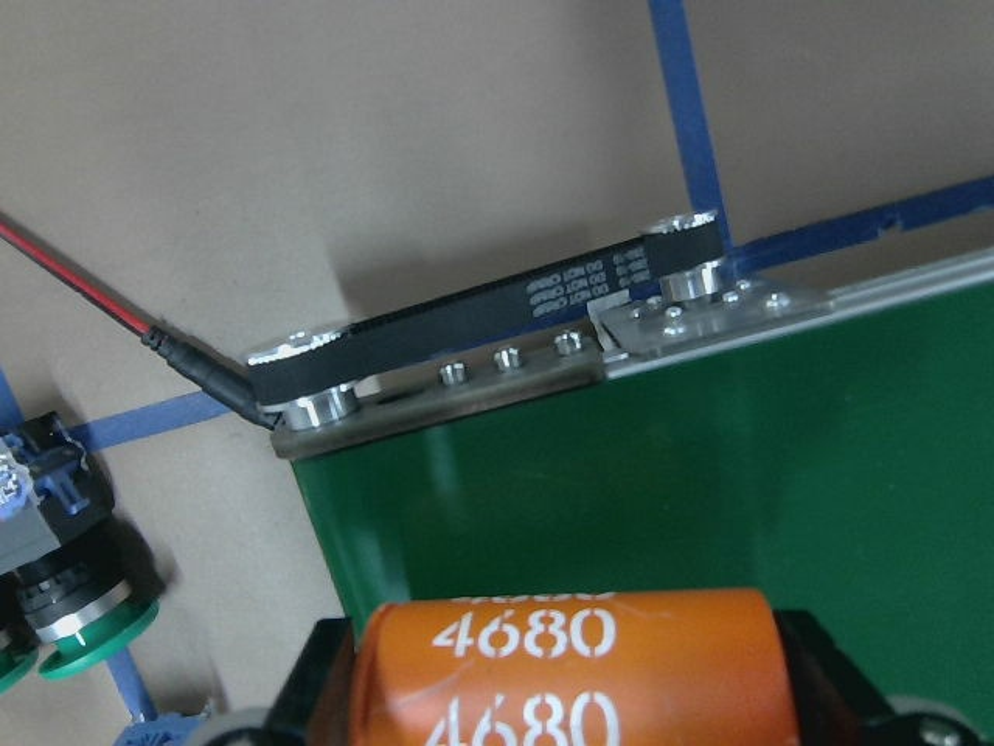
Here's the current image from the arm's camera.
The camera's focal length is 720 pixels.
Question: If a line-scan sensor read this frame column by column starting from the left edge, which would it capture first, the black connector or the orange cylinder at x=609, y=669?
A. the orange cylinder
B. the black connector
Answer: B

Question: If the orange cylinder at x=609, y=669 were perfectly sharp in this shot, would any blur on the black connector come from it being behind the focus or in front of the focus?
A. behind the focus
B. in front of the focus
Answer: A

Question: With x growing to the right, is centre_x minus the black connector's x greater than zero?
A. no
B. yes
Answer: B

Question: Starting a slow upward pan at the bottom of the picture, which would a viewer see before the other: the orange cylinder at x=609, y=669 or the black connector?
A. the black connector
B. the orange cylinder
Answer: B

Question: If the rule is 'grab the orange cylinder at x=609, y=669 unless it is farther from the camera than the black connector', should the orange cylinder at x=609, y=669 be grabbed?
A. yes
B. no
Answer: A

